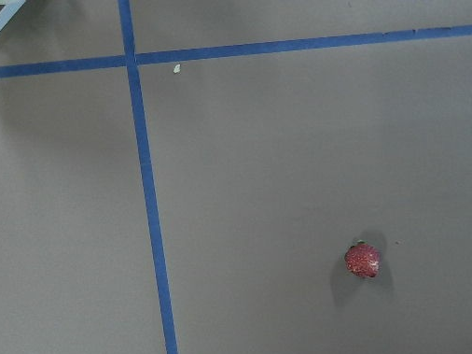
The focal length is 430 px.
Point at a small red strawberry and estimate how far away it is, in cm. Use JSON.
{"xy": [361, 257], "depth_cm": 38.3}
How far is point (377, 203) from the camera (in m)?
0.41
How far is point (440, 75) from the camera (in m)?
0.42
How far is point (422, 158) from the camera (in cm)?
41.6
